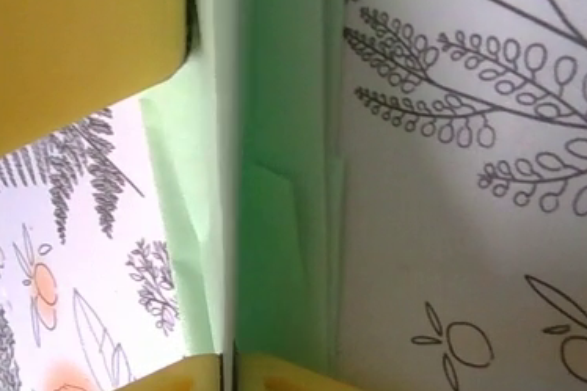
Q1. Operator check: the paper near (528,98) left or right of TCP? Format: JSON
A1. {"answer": "right"}

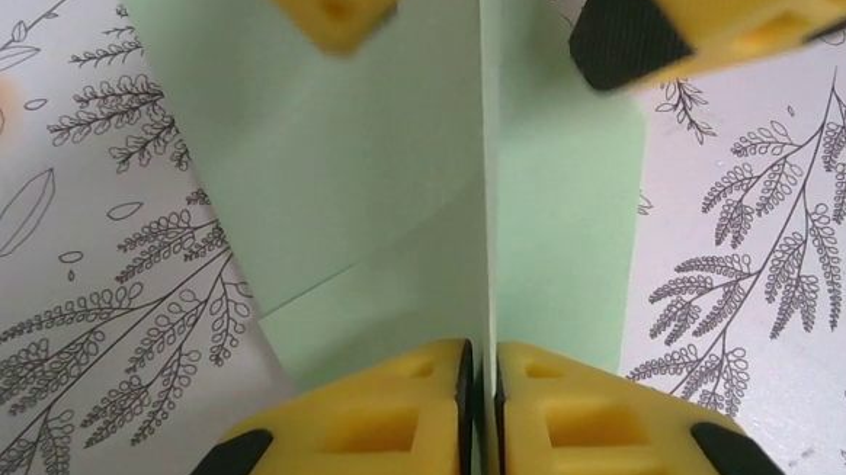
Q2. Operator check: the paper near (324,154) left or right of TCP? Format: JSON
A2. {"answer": "left"}

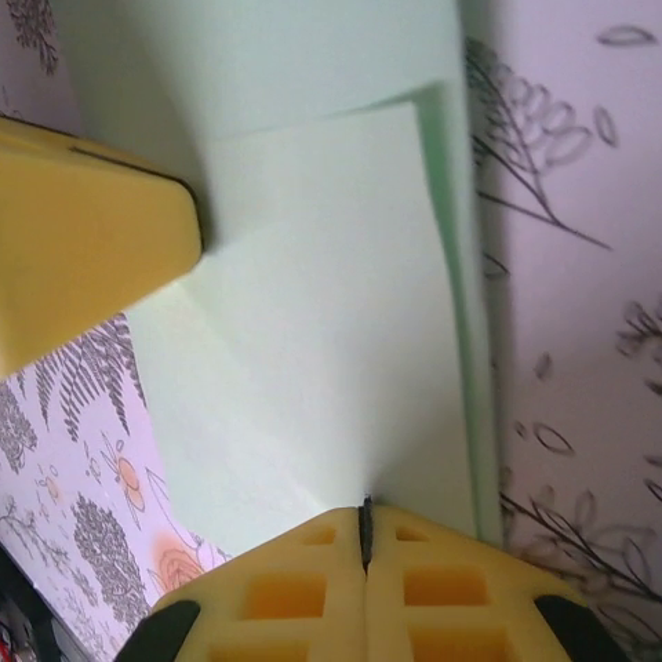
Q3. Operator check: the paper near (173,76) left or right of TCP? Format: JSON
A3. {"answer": "left"}

